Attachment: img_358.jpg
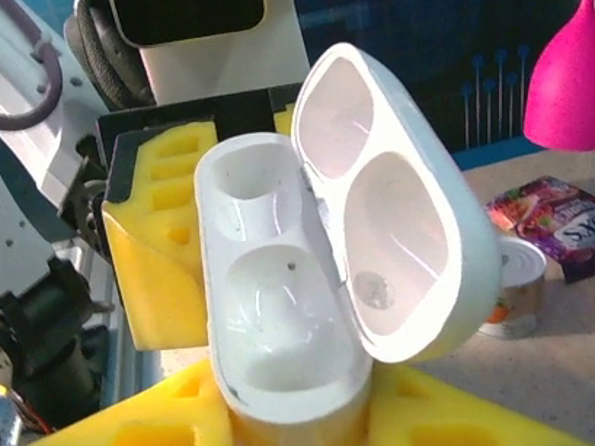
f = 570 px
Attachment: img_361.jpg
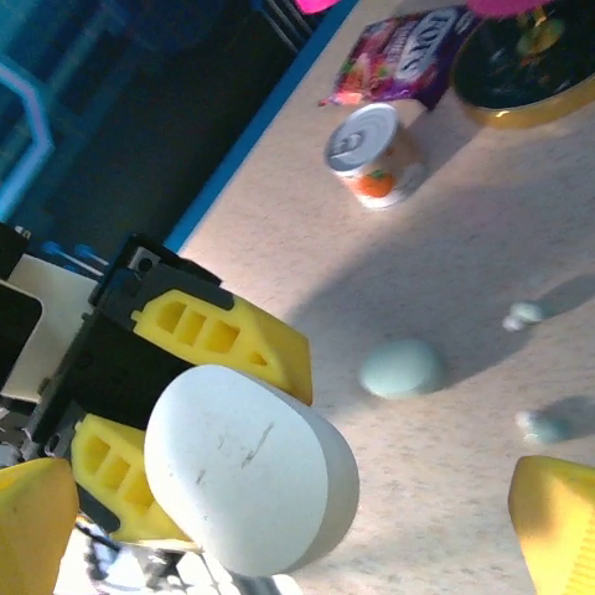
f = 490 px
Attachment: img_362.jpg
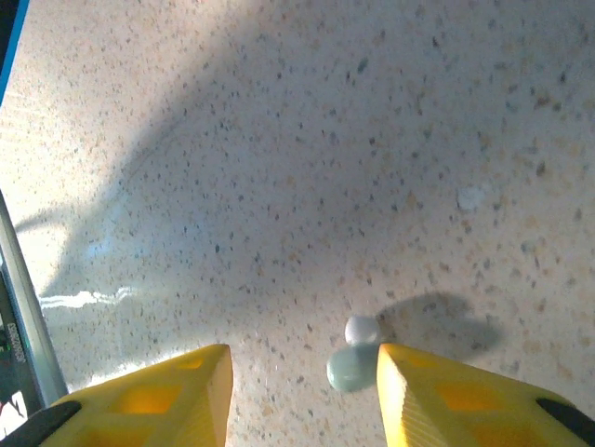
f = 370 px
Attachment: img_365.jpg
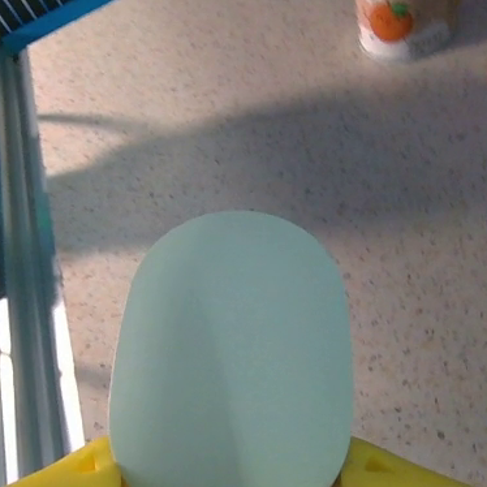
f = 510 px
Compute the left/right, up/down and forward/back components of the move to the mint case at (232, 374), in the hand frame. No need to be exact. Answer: Left: 0 in, up: 1 in and back: 0 in
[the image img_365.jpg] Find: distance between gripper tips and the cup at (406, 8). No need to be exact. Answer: 14 in
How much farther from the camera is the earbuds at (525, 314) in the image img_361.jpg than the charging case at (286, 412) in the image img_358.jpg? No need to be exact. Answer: 10 in
